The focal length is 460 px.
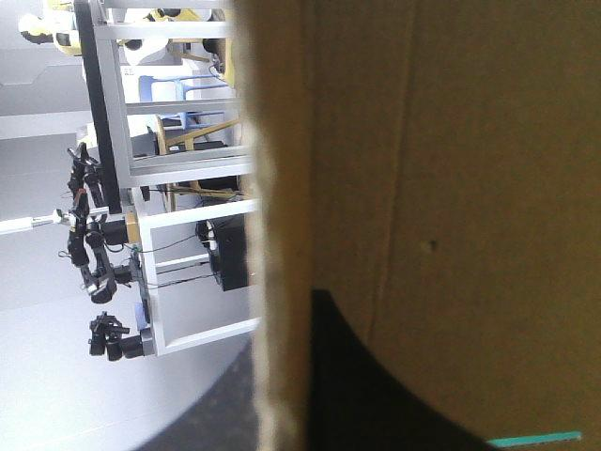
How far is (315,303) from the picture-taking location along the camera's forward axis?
0.107m

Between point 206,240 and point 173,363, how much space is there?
96.3 cm

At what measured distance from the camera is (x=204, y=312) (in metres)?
2.891

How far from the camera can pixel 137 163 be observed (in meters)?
1.907

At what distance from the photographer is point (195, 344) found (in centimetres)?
209.6

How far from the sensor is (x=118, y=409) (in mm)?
2520

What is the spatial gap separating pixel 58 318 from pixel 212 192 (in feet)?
4.248

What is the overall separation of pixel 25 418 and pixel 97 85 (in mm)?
1884

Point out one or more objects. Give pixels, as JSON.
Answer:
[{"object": "board", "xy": [451, 188]}]

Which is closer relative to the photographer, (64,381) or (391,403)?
(391,403)

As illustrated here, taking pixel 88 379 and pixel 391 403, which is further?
pixel 88 379

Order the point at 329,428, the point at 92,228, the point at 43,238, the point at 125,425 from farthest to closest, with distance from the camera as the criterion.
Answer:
the point at 43,238 → the point at 125,425 → the point at 92,228 → the point at 329,428

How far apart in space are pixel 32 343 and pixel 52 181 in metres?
1.717

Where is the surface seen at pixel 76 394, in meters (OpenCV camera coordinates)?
(-1.197, 1.044, 2.553)

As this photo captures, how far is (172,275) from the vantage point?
2.635 m

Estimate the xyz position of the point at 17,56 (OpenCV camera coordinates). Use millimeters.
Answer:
(-2590, -1352, 4355)

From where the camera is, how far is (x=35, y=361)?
2687 mm

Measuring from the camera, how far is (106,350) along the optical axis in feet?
6.626
